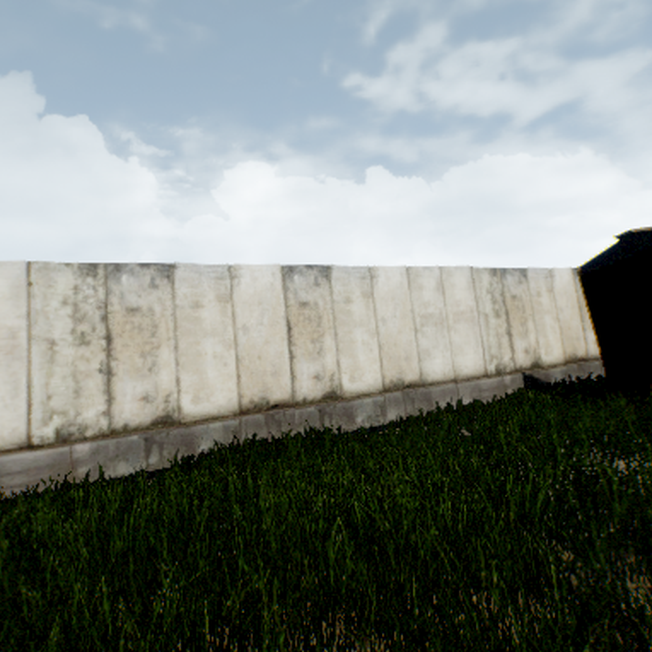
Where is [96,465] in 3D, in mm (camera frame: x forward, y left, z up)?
(9202, 3784, -2246)

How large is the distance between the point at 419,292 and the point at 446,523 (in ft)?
30.9

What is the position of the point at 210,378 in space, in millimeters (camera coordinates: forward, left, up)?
(10510, 2200, -952)

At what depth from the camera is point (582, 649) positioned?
336 cm

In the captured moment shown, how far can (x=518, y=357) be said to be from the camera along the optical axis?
52.3 ft

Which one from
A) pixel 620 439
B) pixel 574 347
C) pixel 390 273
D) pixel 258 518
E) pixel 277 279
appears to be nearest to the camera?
pixel 258 518

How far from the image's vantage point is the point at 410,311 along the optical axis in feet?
44.9

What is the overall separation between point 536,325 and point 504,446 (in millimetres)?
9822

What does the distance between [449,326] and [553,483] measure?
8.42 m

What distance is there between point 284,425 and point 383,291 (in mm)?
4081

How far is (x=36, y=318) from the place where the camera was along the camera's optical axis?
880 cm

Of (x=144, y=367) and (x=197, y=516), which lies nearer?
(x=197, y=516)

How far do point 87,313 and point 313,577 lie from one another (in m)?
6.66

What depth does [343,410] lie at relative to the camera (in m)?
12.2

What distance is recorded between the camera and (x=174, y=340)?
10.1 meters

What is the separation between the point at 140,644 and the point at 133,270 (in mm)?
7214

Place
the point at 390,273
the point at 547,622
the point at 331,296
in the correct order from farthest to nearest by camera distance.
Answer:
the point at 390,273, the point at 331,296, the point at 547,622

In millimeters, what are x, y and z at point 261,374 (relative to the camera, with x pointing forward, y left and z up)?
(11151, 1299, -936)

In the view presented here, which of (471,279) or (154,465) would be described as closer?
(154,465)

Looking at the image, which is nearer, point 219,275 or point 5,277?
point 5,277

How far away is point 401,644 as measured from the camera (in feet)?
12.8

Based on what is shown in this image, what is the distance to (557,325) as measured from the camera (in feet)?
56.5

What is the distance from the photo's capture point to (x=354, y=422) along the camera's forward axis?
40.5 ft
